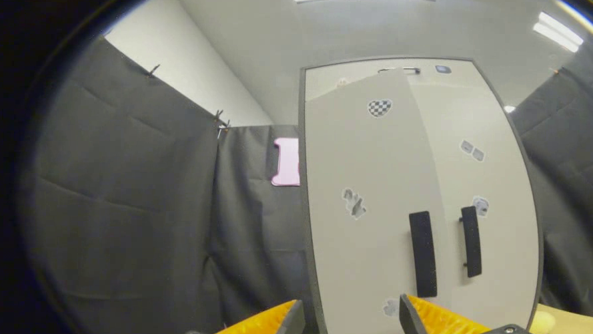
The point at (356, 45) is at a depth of 204.5 centimetres.
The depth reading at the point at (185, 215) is 88.5 centimetres.
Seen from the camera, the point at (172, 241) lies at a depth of 76.8 centimetres.
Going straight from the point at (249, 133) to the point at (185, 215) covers 67.8 centimetres.
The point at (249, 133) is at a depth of 131.5 centimetres.
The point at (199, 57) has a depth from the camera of 192.7 centimetres.
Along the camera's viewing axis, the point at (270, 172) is 114.1 centimetres out.
